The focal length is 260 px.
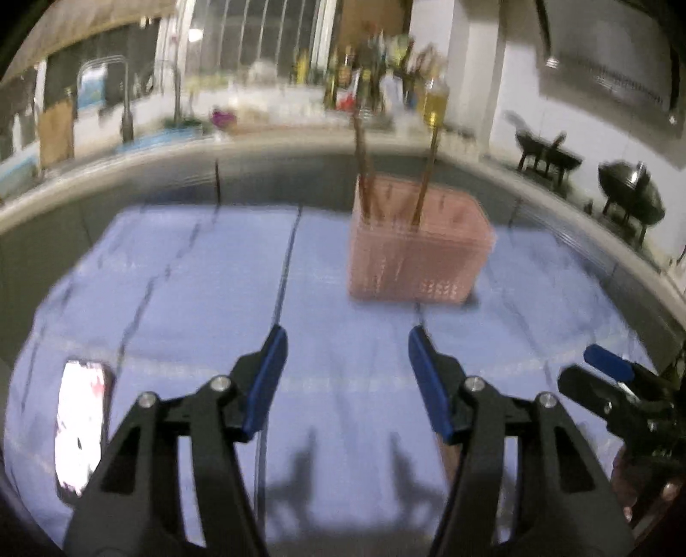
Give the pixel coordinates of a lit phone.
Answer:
[82,424]

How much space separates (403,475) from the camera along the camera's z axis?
0.161 meters

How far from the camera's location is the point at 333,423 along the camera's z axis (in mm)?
191

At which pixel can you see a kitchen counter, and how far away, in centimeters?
(279,141), 57.5 centimeters

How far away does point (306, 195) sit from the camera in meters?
0.695

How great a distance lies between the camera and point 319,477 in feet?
0.500

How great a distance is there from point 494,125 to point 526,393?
134.3 cm

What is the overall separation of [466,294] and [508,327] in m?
0.079

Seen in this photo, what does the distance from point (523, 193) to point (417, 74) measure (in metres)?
0.789

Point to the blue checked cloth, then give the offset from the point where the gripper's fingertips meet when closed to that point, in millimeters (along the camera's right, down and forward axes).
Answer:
(192, 279), offset (-189, -24, 153)

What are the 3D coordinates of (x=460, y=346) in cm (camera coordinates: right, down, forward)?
(12.7, 8.6, 27.1)

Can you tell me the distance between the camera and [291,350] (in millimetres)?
239

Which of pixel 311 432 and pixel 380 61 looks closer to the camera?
pixel 311 432

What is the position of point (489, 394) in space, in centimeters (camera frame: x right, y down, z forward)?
(4.4, 3.9, 6.7)

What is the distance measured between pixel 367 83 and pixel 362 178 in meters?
0.963

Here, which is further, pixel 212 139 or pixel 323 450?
pixel 212 139

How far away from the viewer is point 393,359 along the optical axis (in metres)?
0.250

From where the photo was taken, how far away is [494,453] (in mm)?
46

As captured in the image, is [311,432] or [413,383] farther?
[413,383]

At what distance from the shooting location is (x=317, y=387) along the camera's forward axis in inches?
8.45

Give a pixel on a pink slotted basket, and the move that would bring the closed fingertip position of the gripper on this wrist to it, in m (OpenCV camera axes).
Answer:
(417, 253), offset (0.073, -0.053, 0.137)
